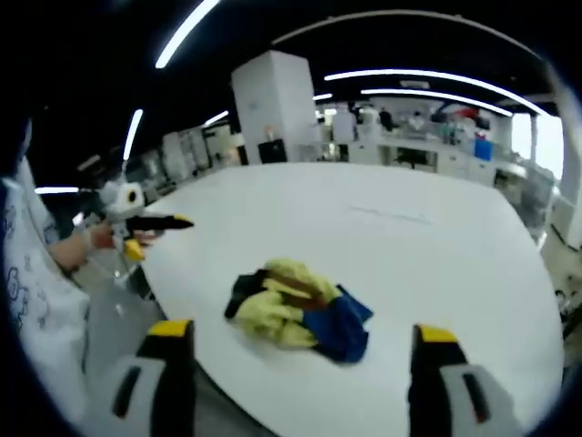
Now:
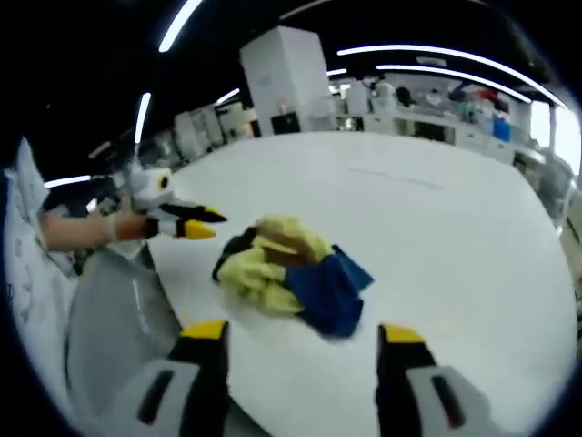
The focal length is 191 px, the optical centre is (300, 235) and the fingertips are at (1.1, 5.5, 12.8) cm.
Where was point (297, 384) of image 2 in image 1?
[319, 404]
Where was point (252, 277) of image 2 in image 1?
[271, 318]
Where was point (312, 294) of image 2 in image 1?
[325, 330]
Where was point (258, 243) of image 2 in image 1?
[273, 287]
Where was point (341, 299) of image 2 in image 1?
[351, 332]
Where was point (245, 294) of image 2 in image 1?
[262, 331]
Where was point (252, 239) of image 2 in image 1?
[263, 281]
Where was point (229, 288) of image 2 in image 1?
[246, 326]
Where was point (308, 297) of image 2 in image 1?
[322, 333]
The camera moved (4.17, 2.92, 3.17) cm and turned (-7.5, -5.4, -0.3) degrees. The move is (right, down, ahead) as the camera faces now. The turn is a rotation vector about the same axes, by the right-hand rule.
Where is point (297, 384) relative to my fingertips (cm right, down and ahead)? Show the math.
Match in image 1: (319, 404)
Lens distortion: too large to triangulate
Depth ~ 15.5 cm
Right of the camera ~ -0.2 cm
Down from the camera ~ 15.6 cm
Offset = (right, down, depth) - fingertips = (-0.2, 15.6, 15.5) - (1.1, 5.5, 12.8) = (-1.3, 10.1, 2.7) cm
Between the fingers? no
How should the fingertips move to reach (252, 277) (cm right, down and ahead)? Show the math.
Match in image 1: (271, 318)
Lens distortion: small
Corrected for the turn = (271, 318) rotated by (7.5, 5.4, 0.3) degrees = (290, 289)
Parallax in x = 290 - 252 = 38 px
Pixels from centre = 290 - 300 = -10 px
Depth = (focal length * move right - pixels from centre * move ahead) / parallax = (191 * 4.17 - (-10) * 3.17) / 38 = (796.47 - (-31.7)) / 38 = 828.17 / 38 = 21.8 cm
Right of the camera ~ -5.7 cm
Down from the camera ~ 4.9 cm
Offset = (right, down, depth) - fingertips = (-5.7, 4.9, 21.8) - (1.1, 5.5, 12.8) = (-6.8, -0.6, 9.0) cm
Between the fingers? no
